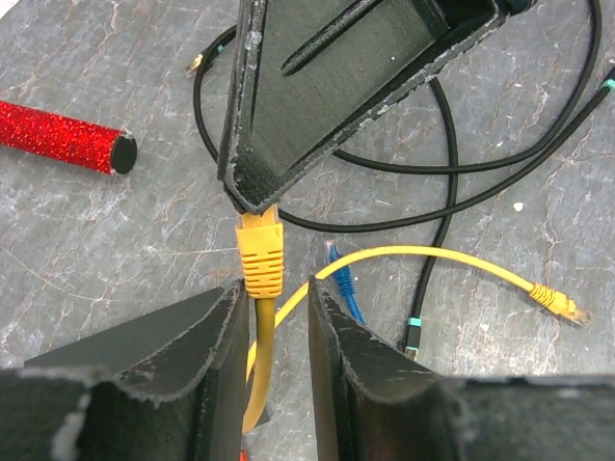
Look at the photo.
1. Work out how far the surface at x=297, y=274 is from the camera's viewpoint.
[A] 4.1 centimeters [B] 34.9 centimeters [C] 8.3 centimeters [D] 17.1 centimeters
[B]
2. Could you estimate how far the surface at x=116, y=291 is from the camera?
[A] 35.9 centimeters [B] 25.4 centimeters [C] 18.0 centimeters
[A]
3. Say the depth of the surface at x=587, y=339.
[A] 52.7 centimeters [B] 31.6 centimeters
[B]
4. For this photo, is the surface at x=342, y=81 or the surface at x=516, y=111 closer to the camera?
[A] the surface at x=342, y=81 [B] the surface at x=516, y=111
[A]
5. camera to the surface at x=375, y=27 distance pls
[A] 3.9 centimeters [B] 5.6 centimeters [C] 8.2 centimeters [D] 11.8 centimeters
[D]
